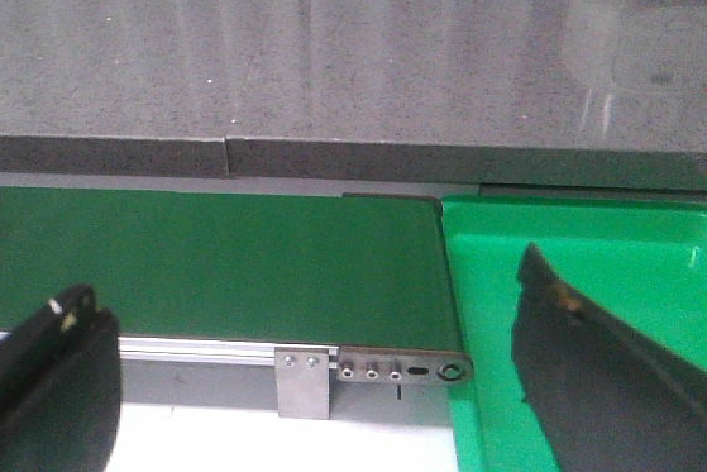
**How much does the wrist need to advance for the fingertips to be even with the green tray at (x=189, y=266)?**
~286mm

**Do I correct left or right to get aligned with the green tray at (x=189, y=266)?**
left

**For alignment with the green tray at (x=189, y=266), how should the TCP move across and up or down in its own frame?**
left by 83mm / down by 158mm

